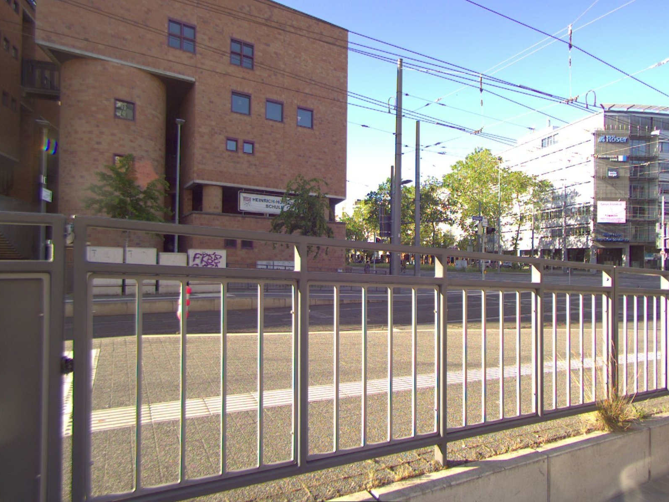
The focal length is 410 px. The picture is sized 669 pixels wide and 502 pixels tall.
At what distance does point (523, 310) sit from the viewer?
10994 millimetres

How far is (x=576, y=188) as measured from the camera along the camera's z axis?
6616 cm

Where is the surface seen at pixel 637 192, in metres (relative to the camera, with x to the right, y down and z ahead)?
(48.26, -8.97, 62.56)

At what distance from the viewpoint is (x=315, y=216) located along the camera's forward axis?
25.2m

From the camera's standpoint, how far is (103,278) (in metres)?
12.3

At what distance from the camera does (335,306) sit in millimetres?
11894

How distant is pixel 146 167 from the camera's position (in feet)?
91.0

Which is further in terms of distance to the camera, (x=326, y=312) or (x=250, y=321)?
(x=326, y=312)

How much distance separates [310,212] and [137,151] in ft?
38.2

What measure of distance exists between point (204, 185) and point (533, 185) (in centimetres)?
5068

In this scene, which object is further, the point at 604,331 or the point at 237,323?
the point at 237,323

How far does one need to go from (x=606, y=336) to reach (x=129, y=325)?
8.49 meters

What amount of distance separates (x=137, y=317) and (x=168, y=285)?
12.5 feet

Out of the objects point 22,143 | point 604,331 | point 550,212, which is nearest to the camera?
point 604,331

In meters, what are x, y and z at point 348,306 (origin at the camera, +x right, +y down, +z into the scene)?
(0.41, 1.51, 11.73)

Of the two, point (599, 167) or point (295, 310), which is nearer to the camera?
point (295, 310)

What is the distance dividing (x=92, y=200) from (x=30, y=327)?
1609cm

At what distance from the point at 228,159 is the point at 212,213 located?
12.8 ft

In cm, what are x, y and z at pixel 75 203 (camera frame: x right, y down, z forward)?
(-1559, -277, 2600)

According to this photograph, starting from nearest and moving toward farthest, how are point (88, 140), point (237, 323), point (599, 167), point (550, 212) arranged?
point (237, 323)
point (88, 140)
point (599, 167)
point (550, 212)

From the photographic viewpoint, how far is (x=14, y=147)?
108ft

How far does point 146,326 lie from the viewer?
8306 millimetres

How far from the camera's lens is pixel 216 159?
2940cm
